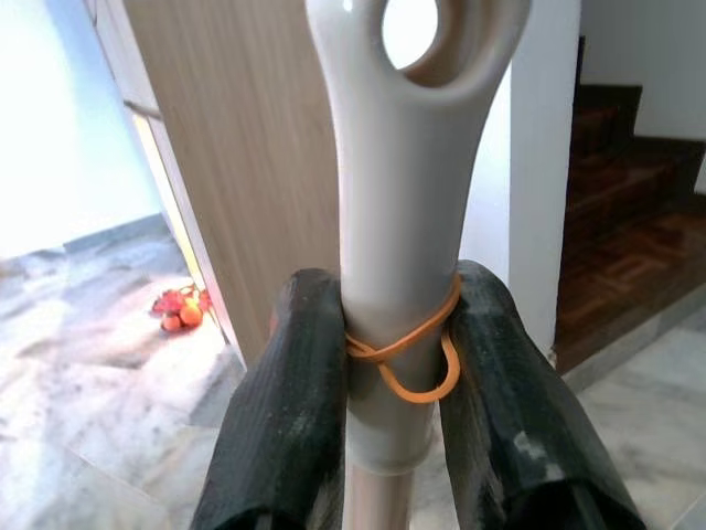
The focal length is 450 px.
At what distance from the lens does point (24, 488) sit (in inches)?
42.36

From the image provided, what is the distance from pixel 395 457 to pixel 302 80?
94.1 cm

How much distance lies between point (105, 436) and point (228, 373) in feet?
1.15

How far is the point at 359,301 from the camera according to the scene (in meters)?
0.07

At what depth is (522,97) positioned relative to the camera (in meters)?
0.67

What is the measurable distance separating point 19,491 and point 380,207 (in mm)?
1408

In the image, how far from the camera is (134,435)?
3.864 feet

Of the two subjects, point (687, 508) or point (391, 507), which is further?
point (687, 508)

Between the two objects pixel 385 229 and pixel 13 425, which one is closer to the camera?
pixel 385 229

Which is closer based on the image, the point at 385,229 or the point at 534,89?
the point at 385,229

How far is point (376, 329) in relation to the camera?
75mm

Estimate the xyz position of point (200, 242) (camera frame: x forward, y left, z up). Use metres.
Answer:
(1.015, 0.360, 0.050)

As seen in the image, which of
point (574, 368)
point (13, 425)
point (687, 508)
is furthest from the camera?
point (13, 425)

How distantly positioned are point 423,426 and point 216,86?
0.90m

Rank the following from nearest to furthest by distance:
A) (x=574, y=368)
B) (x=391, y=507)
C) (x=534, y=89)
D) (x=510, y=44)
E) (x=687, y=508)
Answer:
(x=510, y=44) → (x=391, y=507) → (x=534, y=89) → (x=687, y=508) → (x=574, y=368)

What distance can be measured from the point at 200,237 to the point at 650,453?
1040 millimetres

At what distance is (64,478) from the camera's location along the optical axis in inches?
42.59

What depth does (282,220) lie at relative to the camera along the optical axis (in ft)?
3.34

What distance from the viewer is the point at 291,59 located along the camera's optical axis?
906mm

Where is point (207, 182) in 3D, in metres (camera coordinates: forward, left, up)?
(0.911, 0.307, 0.167)

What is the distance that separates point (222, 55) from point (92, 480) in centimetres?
100.9

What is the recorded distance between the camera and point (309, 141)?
3.219ft

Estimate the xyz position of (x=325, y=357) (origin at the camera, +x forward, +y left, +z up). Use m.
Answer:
(0.065, 0.005, -0.013)
